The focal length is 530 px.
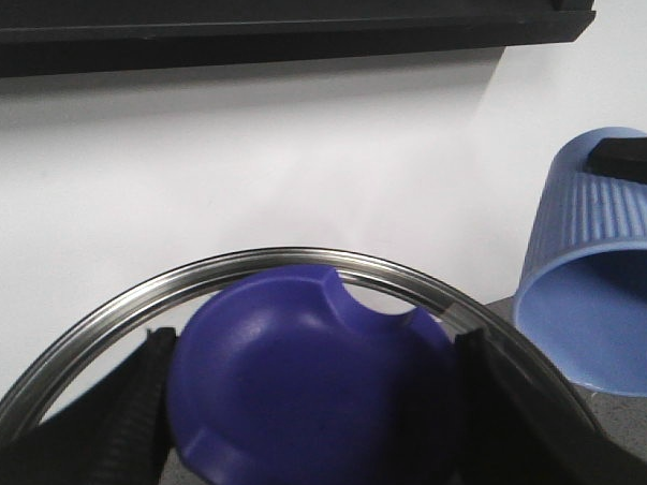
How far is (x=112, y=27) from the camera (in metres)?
0.261

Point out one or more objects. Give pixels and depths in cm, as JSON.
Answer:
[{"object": "tilted light-blue ribbed cup", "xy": [598, 273], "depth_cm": 26.1}]

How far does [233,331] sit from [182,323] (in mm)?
130

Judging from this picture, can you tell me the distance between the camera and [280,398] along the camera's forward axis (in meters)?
0.113

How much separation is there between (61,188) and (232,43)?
0.477 ft

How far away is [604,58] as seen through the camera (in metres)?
0.514

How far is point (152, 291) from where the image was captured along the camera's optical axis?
0.607ft

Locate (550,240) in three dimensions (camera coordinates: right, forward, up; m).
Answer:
(0.092, 0.217, 0.001)

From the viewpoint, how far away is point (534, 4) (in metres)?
0.375

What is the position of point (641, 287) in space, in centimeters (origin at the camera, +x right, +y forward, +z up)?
(15.1, 25.7, -2.1)

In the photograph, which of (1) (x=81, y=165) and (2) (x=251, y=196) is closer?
(1) (x=81, y=165)

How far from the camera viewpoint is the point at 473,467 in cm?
10.9

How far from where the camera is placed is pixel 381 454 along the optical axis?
0.348 feet

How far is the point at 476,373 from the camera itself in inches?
4.26

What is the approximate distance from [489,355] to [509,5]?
33.3 centimetres

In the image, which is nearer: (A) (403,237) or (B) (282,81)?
(B) (282,81)

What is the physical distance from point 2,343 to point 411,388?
0.344 m

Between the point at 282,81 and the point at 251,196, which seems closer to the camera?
the point at 282,81
